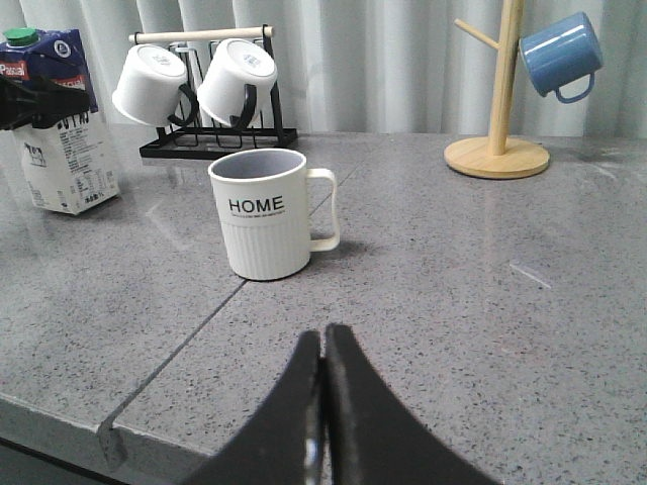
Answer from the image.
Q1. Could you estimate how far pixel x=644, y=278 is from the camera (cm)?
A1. 39.5 cm.

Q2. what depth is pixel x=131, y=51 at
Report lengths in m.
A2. 0.701 m.

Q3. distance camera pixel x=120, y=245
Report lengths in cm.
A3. 52.0 cm.

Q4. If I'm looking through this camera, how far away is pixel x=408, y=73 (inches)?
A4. 30.3 in.

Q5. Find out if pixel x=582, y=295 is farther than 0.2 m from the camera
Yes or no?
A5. Yes.

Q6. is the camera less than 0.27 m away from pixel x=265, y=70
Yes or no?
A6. No.

